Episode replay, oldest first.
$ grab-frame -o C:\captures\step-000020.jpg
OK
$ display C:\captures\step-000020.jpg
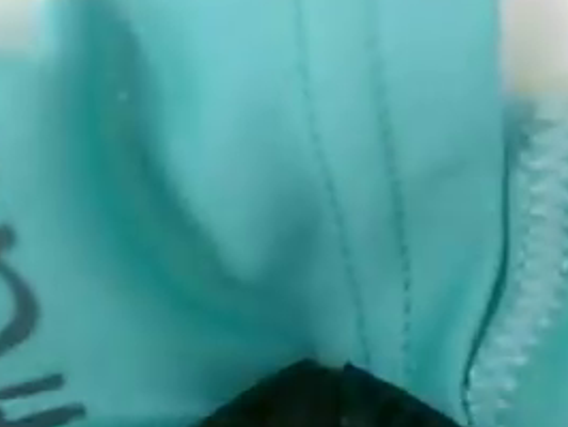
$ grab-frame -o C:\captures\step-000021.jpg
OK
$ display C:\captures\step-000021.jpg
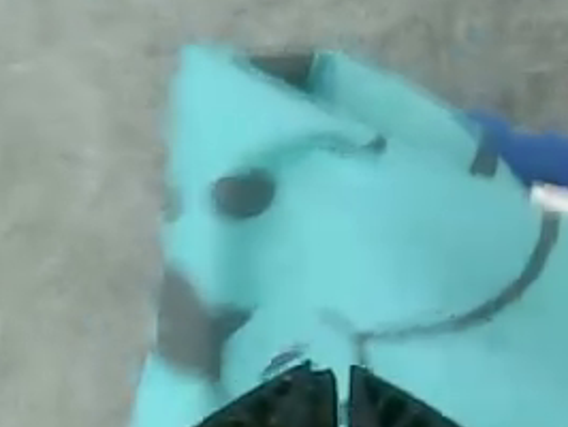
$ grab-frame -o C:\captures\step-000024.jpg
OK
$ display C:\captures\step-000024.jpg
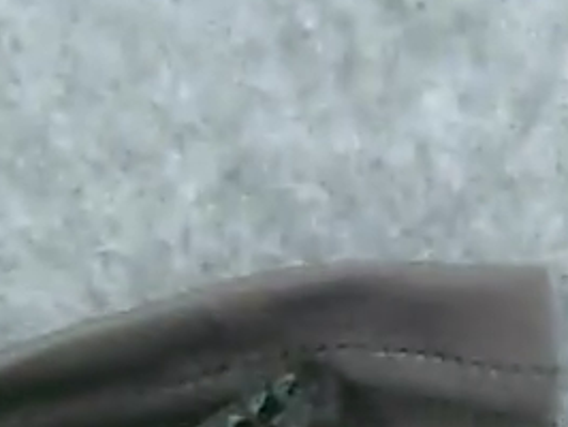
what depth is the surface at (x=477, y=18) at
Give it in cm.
About 11.8cm from the camera.
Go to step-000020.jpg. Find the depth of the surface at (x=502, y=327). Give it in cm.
Maybe 12.2cm.
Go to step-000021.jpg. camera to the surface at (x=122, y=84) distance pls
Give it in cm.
Somewhere near 21.8cm.
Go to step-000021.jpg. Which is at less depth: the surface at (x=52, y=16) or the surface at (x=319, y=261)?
It's the surface at (x=319, y=261).
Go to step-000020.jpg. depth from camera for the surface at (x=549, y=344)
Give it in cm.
Approximately 12.1cm.
